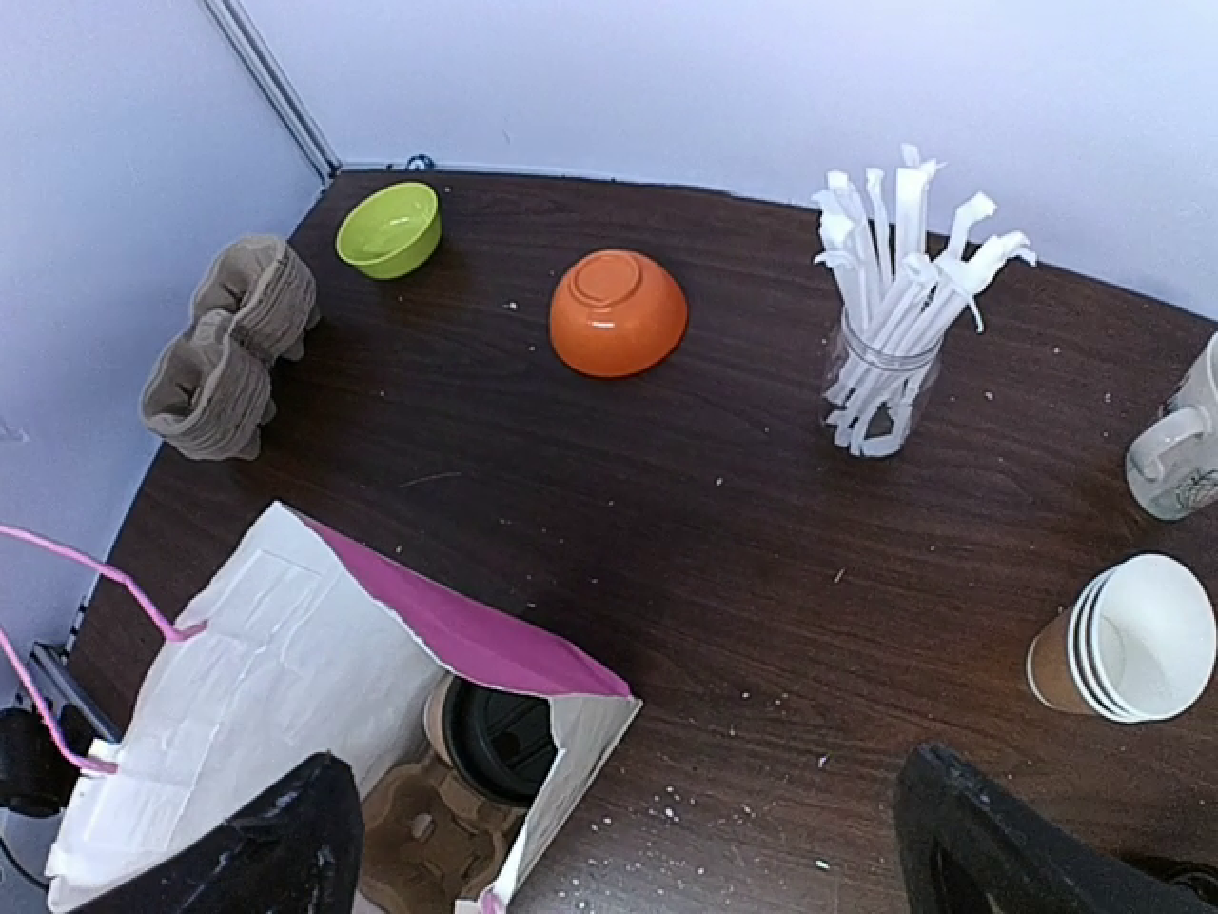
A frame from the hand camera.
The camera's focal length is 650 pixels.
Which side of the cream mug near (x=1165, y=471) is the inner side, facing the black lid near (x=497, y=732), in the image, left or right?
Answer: left
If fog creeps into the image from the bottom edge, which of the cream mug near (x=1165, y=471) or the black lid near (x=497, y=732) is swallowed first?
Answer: the black lid
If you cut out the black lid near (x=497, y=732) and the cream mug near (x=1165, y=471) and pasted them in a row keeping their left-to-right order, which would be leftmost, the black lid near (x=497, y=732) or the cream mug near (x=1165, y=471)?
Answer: the black lid
